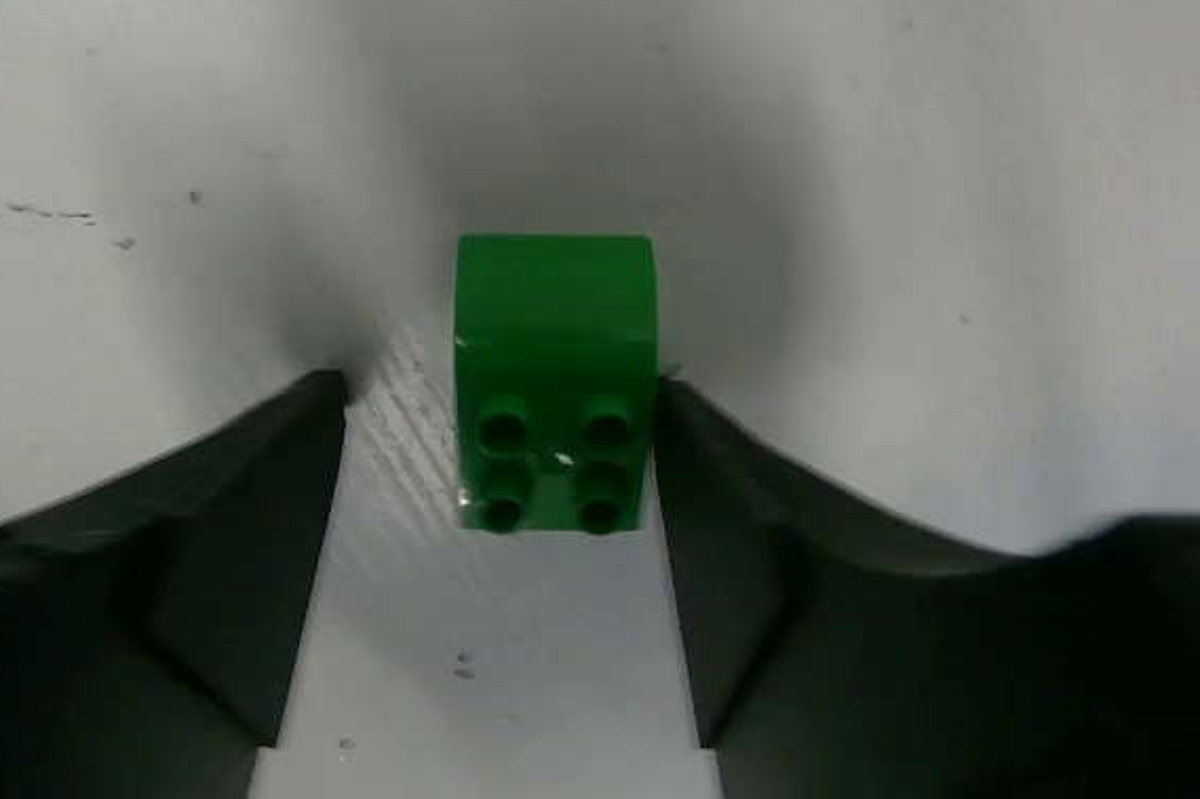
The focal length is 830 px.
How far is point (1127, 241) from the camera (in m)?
0.14
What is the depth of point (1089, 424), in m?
0.16
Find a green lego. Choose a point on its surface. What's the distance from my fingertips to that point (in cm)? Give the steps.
Where the fingertips would meet: at (491, 393), depth ≈ 14.9 cm
Green lego: at (555, 313), depth ≈ 12.3 cm
Forward = object depth - fingertip depth = 12.3 - 14.9 = -2.6 cm
Right of the fingertips ≈ 1.1 cm
Down from the fingertips ≈ -1.5 cm
Straight-line distance = sqrt(forward^2 + right^2 + down^2) = sqrt((-2.6)^2 + 1.1^2 + (-1.5)^2) = 3.2 cm
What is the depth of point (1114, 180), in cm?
13.4
